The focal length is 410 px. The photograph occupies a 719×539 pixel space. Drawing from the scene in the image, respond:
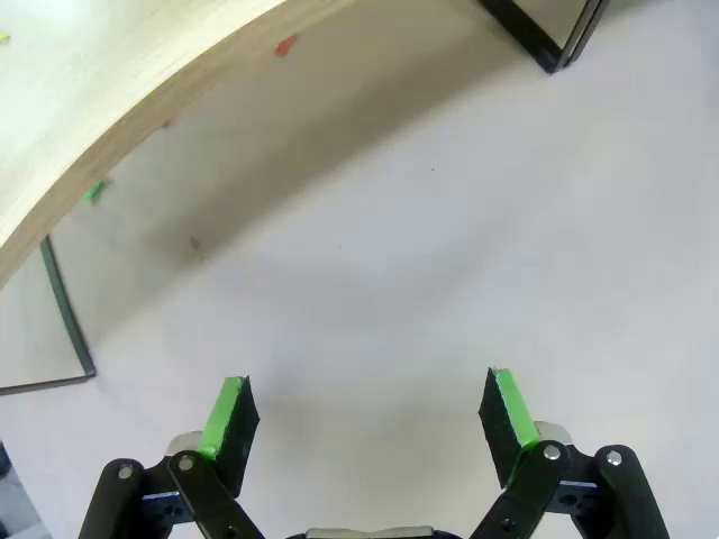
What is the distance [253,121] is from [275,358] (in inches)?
6.24

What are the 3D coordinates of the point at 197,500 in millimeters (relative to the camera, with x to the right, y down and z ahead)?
(-37, 52, 79)

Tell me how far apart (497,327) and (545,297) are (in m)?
0.04

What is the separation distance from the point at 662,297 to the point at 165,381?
1.112 ft

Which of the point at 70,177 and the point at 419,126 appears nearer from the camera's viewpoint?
the point at 70,177

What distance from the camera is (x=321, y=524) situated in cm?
23.3

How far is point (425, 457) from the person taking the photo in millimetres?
229

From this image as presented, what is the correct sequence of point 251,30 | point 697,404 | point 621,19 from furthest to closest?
1. point 621,19
2. point 697,404
3. point 251,30

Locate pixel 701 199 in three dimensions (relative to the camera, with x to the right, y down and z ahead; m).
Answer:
(0.246, -0.055, 0.216)

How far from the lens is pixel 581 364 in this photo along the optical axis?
221mm

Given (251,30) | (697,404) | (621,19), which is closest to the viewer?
(251,30)

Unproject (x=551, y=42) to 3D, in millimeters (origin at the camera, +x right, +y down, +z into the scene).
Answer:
(135, -165, 234)

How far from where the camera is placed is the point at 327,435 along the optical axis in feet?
0.78

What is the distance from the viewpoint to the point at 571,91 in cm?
23.5

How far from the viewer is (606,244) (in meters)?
0.23

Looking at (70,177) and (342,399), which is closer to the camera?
(70,177)

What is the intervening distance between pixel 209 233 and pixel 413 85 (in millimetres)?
166

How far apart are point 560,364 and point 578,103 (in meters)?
0.17

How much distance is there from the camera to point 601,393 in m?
0.22

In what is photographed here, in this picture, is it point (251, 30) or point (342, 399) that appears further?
point (342, 399)

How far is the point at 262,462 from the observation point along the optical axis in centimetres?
24.1

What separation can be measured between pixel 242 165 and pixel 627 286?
26.3 cm

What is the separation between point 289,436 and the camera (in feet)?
0.79
